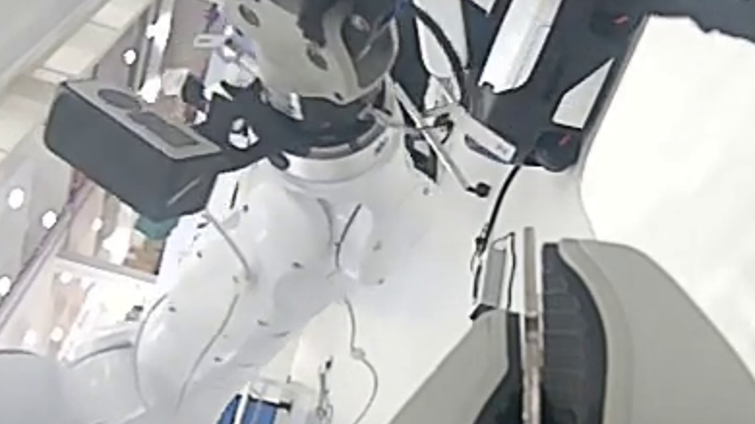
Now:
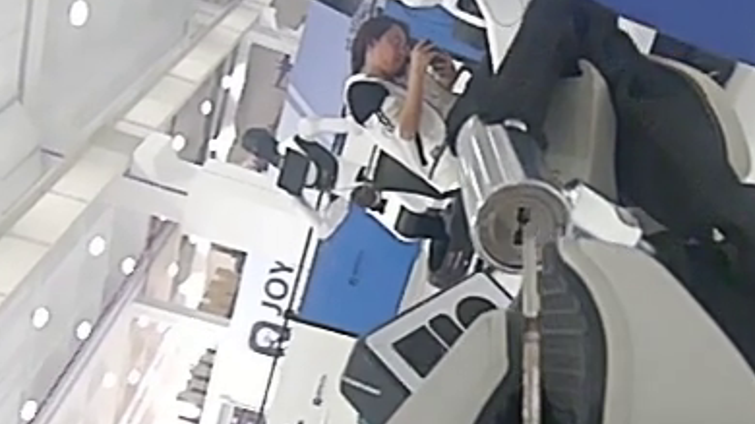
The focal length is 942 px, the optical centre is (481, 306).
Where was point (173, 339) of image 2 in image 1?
[98, 296]
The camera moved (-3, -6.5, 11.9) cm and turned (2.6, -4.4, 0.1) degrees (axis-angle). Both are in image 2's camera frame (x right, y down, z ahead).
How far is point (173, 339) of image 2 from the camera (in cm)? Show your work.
Same point in image 1: (98, 296)
Lens distortion: small
Corrected for the turn = (98, 296) rotated by (-2.6, 4.4, -0.1) degrees = (180, 339)
Parallax in x = 180 - 173 = 7 px, too small to triangulate
Depth ~ 555.2 cm
